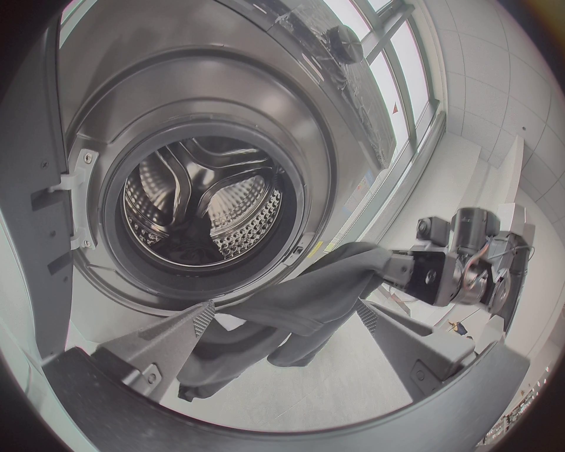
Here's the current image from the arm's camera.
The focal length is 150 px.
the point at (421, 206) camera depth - 1699 millimetres
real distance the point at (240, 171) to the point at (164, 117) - 372 millimetres
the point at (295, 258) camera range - 371 millimetres
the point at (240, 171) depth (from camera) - 469 millimetres
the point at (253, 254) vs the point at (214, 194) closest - the point at (253, 254)
